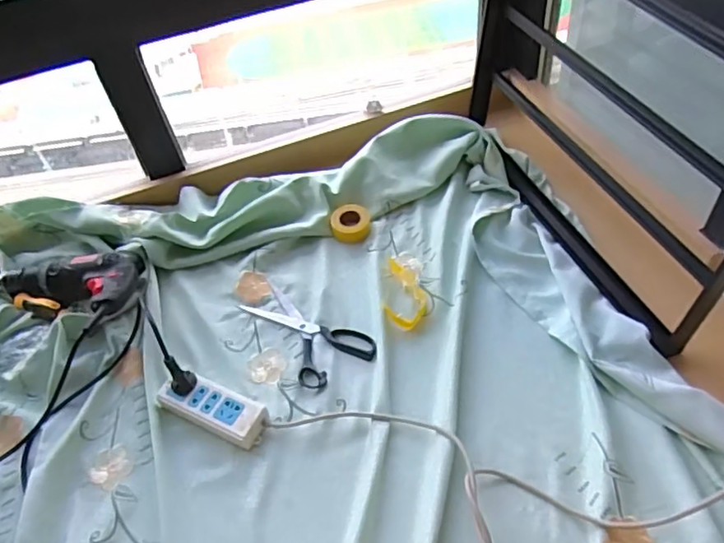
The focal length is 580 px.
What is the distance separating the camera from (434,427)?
0.742 metres

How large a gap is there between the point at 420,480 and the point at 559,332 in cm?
28.3

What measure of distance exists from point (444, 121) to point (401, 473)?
63.1cm

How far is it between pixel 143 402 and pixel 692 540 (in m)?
0.717

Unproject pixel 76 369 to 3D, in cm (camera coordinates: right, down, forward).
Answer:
(-42.6, 14.6, 85.8)

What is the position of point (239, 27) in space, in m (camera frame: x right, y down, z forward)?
(-0.226, -0.449, 1.060)

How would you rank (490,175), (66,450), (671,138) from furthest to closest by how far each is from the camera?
(490,175) > (66,450) > (671,138)

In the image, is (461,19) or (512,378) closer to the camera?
(512,378)

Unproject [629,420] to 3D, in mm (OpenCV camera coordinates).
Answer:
(337, 187, 724)

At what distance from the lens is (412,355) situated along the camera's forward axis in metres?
0.831

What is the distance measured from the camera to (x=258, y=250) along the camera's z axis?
996 millimetres

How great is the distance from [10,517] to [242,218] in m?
0.556

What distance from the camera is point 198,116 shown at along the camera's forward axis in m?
1.084

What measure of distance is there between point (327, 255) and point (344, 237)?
0.143 feet

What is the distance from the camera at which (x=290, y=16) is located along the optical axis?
1095 millimetres

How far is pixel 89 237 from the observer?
40.54 inches

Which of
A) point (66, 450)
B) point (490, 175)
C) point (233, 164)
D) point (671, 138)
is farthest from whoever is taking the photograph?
point (233, 164)

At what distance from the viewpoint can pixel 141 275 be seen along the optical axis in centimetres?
97.1

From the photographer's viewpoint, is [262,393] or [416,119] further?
[416,119]

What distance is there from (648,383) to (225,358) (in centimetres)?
58.2

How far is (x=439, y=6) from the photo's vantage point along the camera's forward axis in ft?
3.756

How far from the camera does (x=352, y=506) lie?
0.700 m

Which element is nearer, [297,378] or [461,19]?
[297,378]
